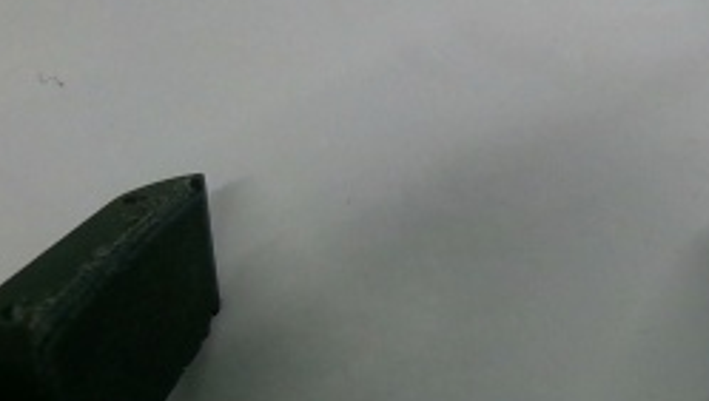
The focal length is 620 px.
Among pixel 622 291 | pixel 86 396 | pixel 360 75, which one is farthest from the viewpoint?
pixel 360 75

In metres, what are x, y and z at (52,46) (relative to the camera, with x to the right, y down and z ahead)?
(-0.062, -0.032, 0.137)

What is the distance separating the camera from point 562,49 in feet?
0.386

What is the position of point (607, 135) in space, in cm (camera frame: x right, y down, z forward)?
(4.7, -1.2, 10.9)

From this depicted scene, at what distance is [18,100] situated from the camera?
132 mm

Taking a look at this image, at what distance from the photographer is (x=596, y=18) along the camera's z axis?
11.9 centimetres

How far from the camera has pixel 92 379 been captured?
0.067 m

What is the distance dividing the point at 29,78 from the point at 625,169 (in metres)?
0.119

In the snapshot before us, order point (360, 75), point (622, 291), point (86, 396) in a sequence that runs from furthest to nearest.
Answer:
point (360, 75) > point (622, 291) > point (86, 396)

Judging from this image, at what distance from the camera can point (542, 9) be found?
0.122 metres

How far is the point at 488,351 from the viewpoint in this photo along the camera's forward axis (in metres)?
0.098

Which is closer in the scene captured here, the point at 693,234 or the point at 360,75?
the point at 693,234

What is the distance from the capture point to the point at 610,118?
4.34 inches

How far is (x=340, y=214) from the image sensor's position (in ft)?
0.366

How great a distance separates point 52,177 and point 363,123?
58 mm

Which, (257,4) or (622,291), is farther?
(257,4)

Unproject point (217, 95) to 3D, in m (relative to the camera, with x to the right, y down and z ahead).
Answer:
(-0.026, -0.021, 0.126)

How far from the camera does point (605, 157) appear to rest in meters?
0.107

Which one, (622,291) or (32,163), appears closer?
(622,291)

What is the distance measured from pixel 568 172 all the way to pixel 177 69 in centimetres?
8.0

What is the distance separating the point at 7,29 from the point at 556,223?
121 mm

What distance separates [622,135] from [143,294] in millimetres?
84

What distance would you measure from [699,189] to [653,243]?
0.014 metres
